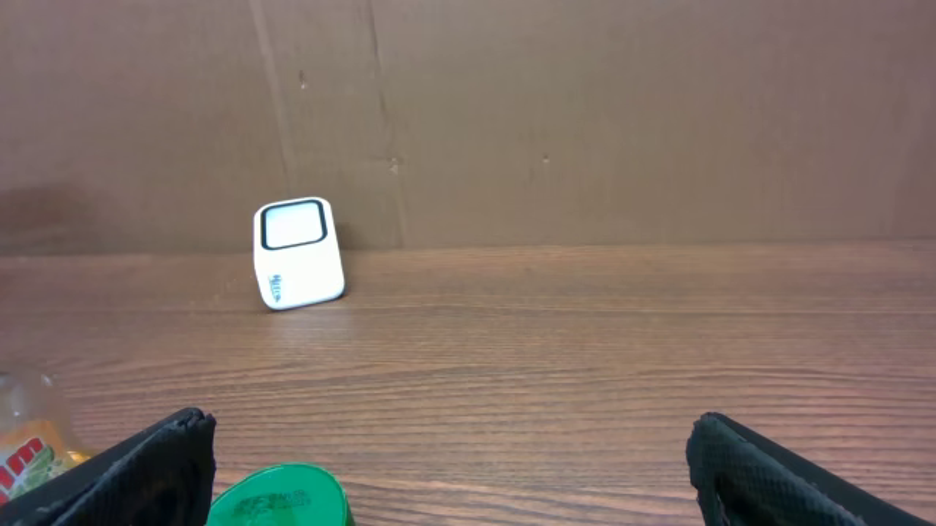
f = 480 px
- Tell me whether the bottle seen at (x=40, y=450) sits left of the fingers.
a: No b: Yes
- b: Yes
- How would the gripper need to translate, in its own coordinates, for its tips to touch the green lid?
a: right 77 mm; up 109 mm; forward 73 mm b: right 77 mm; down 109 mm; forward 73 mm c: left 77 mm; up 109 mm; forward 73 mm d: left 77 mm; down 109 mm; forward 73 mm
- d: left 77 mm; down 109 mm; forward 73 mm
- How much more must the gripper move forward for its fingers to be level with the bottle seen at (x=40, y=450)?
a: 139 mm b: 95 mm
- b: 95 mm
- What's the vertical misalignment between the gripper heading and the bottle seen at (x=40, y=450), seen in the wrist cam?
a: down 106 mm b: up 106 mm
- a: down 106 mm
